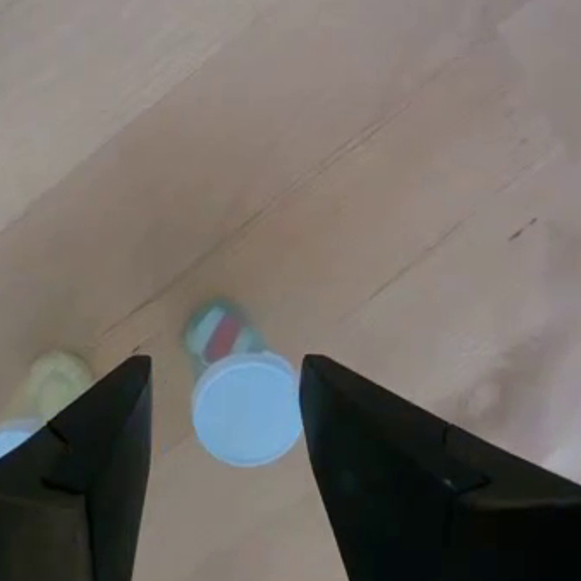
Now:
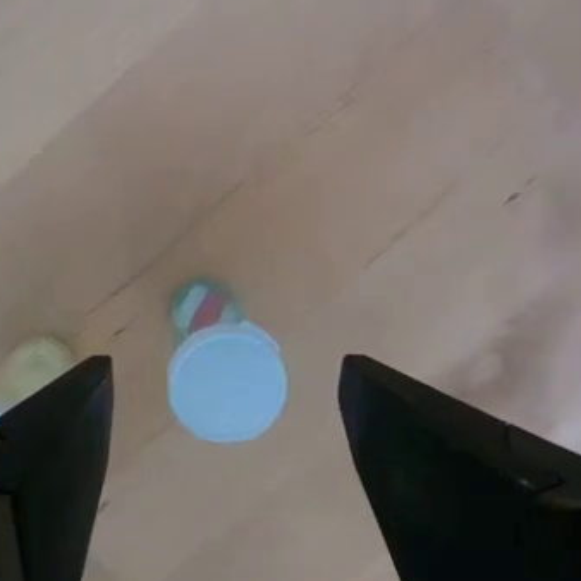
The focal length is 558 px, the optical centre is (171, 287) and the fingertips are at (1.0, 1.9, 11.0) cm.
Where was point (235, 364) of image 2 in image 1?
[254, 391]
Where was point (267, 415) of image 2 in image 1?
[283, 442]
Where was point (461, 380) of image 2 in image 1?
[460, 407]
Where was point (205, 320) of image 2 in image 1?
[221, 342]
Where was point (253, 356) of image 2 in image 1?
[272, 385]
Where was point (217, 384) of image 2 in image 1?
[240, 410]
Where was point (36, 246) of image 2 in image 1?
[60, 264]
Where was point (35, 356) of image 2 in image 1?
[55, 371]
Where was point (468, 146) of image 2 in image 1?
[477, 185]
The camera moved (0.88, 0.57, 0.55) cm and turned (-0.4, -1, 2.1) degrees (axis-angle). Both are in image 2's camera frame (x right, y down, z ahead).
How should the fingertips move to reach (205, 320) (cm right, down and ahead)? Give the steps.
Match in image 1: (221, 342)
Lens distortion: small
Without the rotation = (221, 342) rotated by (0.4, 1, -2.1) degrees = (233, 336)
Disparity in x = 233 − 205 = 28 px
Pixels from centre = 233 − 171 = 62 px
Depth = (focal length × move right − pixels from centre × move ahead) ÷ disparity = (558 × 0.88 − 62 × 0.55) ÷ 28 = (491.04 − 34.1) ÷ 28 = 456.94 ÷ 28 = 16.3 cm
Right of the camera = (x − centre x) × depth ÷ focal length = (205 − 171) × 16.3 ÷ 558 = 1.0 cm
Down from the camera = (y − centre y) × depth ÷ focal length = (320 − 287) × 16.3 ÷ 558 = 1.0 cm
Offset = (right, down, depth) − fingertips = (1.0, 1.0, 16.3) − (1.0, 1.9, 11.0) = (0.0, -0.9, 5.3) cm
Between the fingers? no
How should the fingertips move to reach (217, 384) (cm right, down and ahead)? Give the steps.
Match in image 1: (240, 410)
Lens distortion: small
Without the rotation = (240, 410) rotated by (0.4, 1, -2.1) degrees = (254, 403)
Disparity in x = 254 − 217 = 37 px
Pixels from centre = 254 − 171 = 83 px
Depth = (focal length × move right − pixels from centre × move ahead) ÷ disparity = (558 × 0.88 − 83 × 0.55) ÷ 37 = (491.04 − 45.65) ÷ 37 = 445.39 ÷ 37 = 12.0 cm
Right of the camera = (x − centre x) × depth ÷ focal length = (217 − 171) × 12.0 ÷ 558 = 1.0 cm
Down from the camera = (y − centre y) × depth ÷ focal length = (384 − 287) × 12.0 ÷ 558 = 2.1 cm
Offset = (right, down, depth) − fingertips = (1.0, 2.1, 12.0) − (1.0, 1.9, 11.0) = (0.0, 0.2, 1.0) cm
Between the fingers? maybe
